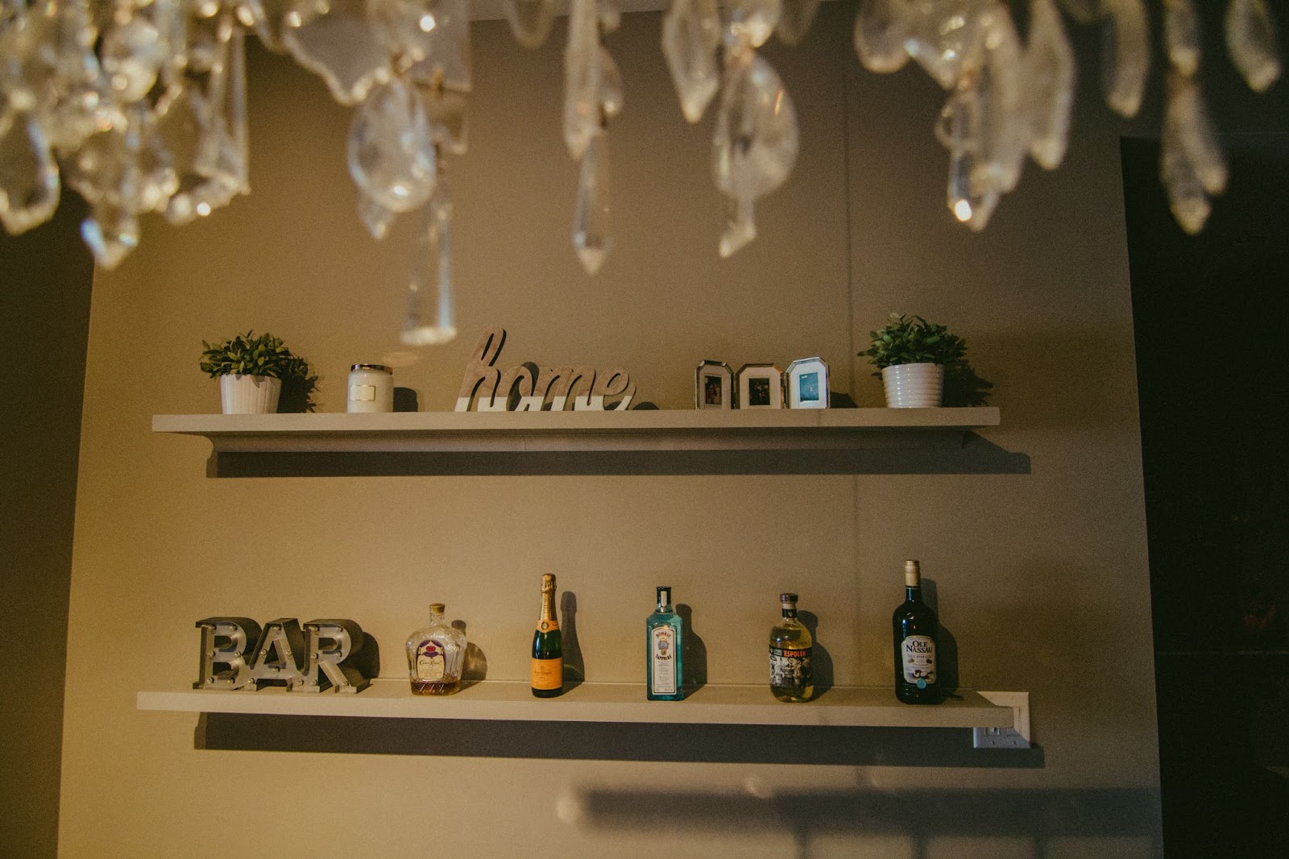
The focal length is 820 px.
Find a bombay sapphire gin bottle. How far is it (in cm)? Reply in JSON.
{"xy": [663, 649], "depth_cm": 196.0}
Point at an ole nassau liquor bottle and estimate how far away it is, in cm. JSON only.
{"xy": [915, 644], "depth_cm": 190.9}
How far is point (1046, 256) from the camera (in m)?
2.110
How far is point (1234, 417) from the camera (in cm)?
272.4
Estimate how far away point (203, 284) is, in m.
2.289
